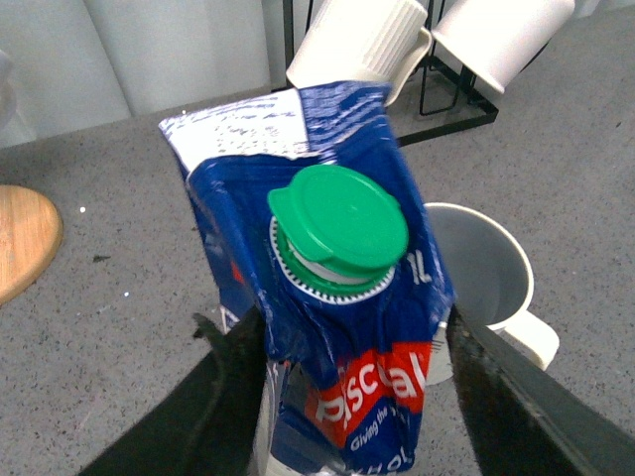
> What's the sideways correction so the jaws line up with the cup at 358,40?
right 0.8in
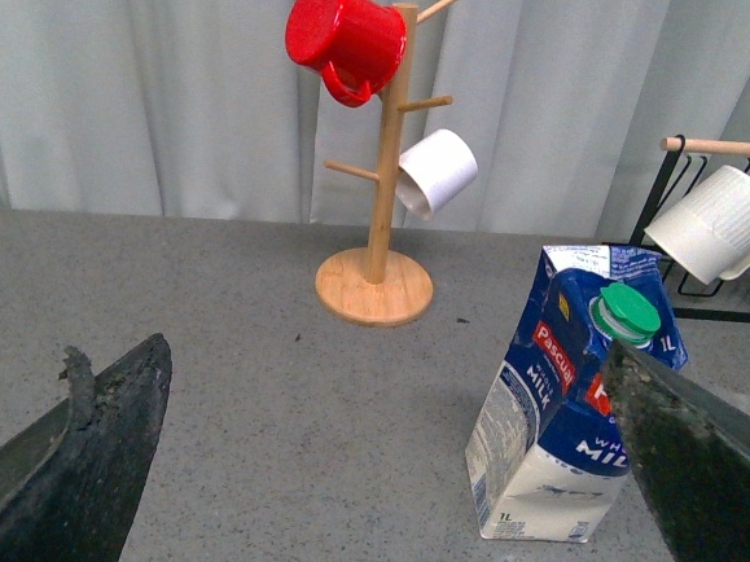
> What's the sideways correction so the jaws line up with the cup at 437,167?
right 3.5in
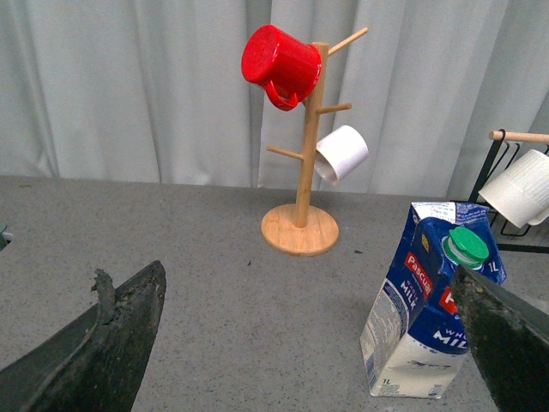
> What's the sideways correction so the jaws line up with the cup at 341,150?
right 3.5in
